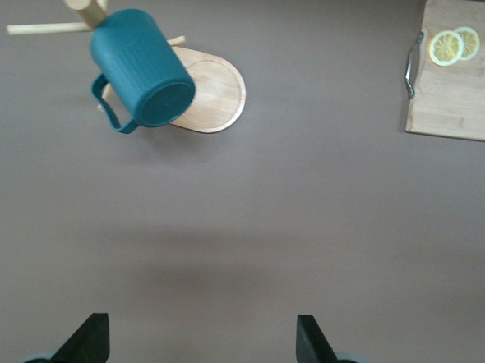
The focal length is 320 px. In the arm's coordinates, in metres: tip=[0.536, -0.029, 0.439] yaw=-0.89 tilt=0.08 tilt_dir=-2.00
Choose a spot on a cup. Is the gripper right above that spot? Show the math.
Cup: pixel (140, 71)
Spot straight below the gripper: (211, 196)
Gap right in the image ~ -0.064 m
Gap up in the image ~ 0.166 m
Image right, in the arm's axes = (cos(yaw), sin(yaw)) = (cos(-0.89), sin(-0.89)) = (0.629, -0.777)
Image up, in the arm's axes = (-sin(yaw), cos(yaw)) = (0.777, 0.629)
Move = gap right * image right + gap up * image up = -0.064 * (0.629, -0.777) + 0.166 * (0.777, 0.629) = (0.089, 0.154) m
Goal = tip + move = (0.536, -0.029) + (0.089, 0.154) = (0.625, 0.125) m
Length of the move = sqrt(0.089**2 + 0.154**2) = 0.178 m
Lined up (within 0.02 m)? 0.178 >= 0.02, so no
